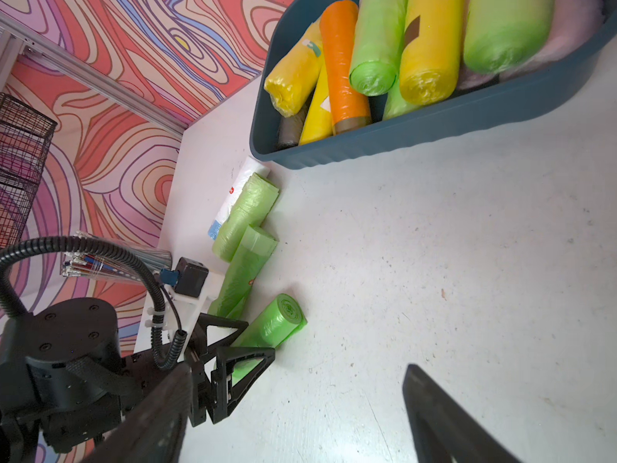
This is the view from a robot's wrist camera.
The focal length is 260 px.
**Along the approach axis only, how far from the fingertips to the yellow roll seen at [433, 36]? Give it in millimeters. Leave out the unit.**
190

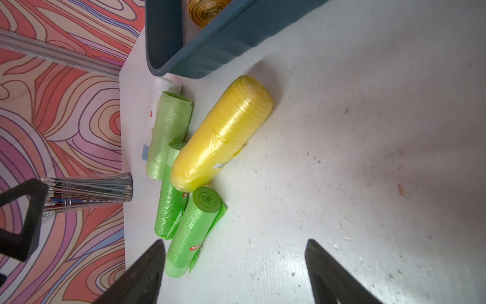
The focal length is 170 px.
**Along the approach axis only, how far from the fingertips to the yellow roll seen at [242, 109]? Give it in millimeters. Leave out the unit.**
100

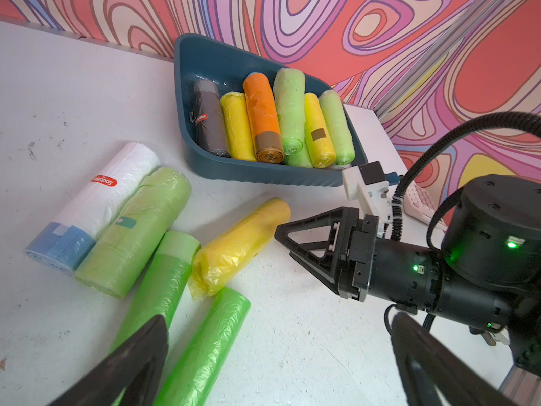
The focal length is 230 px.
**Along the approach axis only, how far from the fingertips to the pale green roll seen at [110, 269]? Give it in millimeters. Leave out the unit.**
93

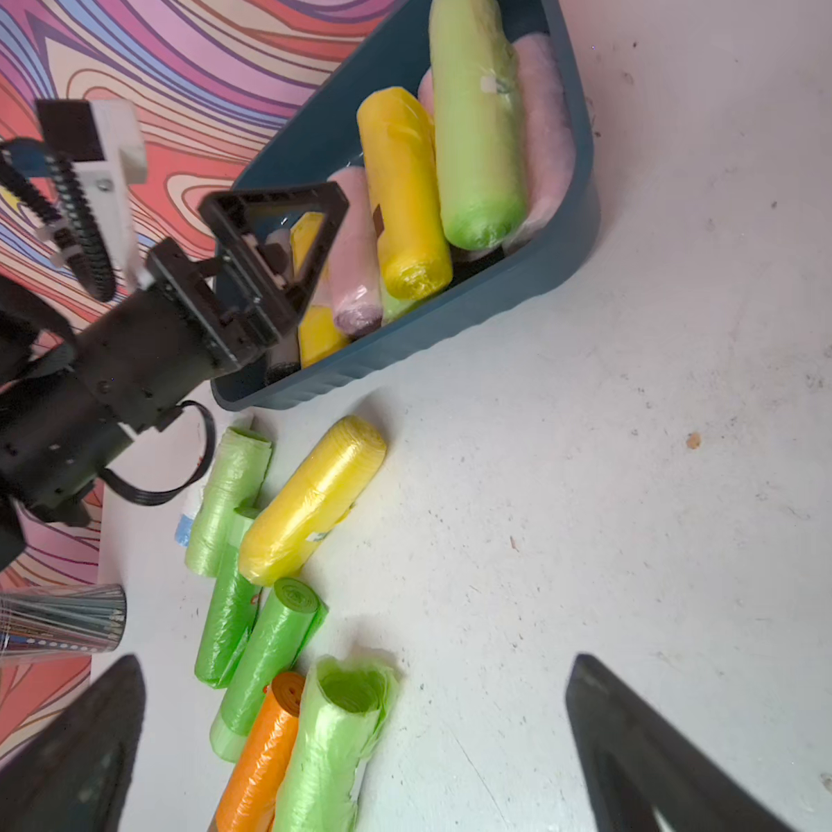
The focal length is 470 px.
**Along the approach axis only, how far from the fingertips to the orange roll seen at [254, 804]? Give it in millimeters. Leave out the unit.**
133

